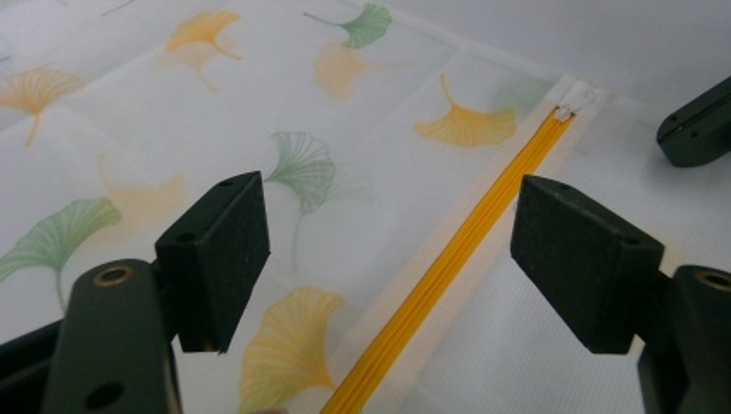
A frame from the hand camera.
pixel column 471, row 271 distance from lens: 156 millimeters.
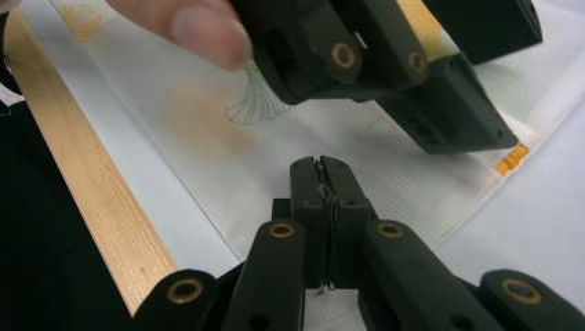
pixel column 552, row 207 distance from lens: 97 millimeters.
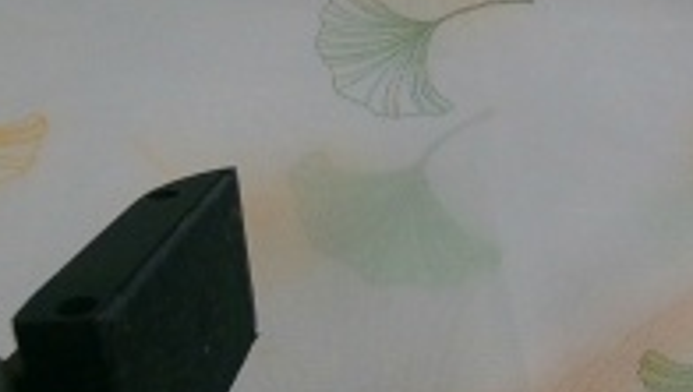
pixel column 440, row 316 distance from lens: 165 millimeters.
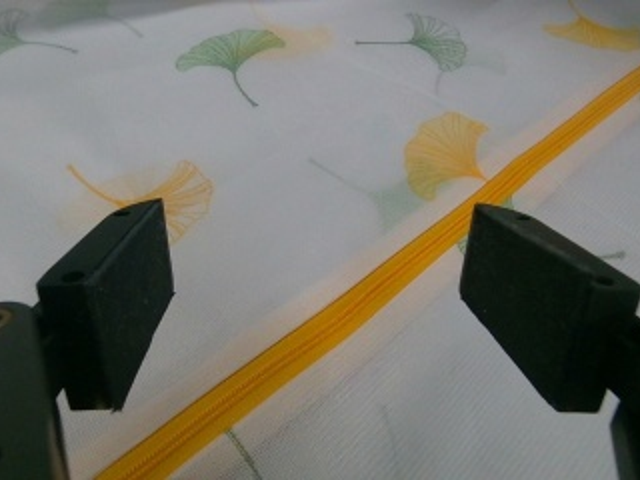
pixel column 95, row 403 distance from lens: 73 millimeters.
